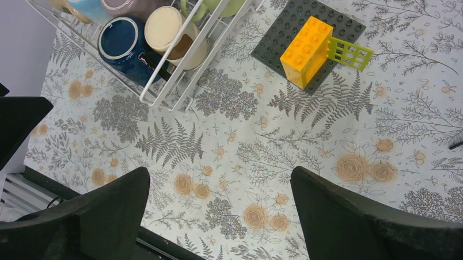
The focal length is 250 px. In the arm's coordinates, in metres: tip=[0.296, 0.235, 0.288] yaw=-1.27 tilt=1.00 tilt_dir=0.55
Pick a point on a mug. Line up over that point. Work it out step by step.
Mug: at (126, 53)
Where the gripper would land: (284, 164)
Gap right in the image ≈ -0.205 m
Gap up in the image ≈ 0.167 m
Image right, in the arm's axes = (cos(yaw), sin(yaw)) = (cos(-1.27), sin(-1.27)) = (0.296, -0.955)
Image up, in the arm's axes = (-sin(yaw), cos(yaw)) = (0.955, 0.296)
Move = gap right × image right + gap up × image up = -0.205 × (0.296, -0.955) + 0.167 × (0.955, 0.296) = (0.099, 0.245) m
Goal = tip + move = (0.296, 0.235) + (0.099, 0.245) = (0.395, 0.480) m
Distance to move = √(0.099² + 0.245²) = 0.264 m
Lined up to begin with (within 0.02 m)? 0.264 ≥ 0.02, so no
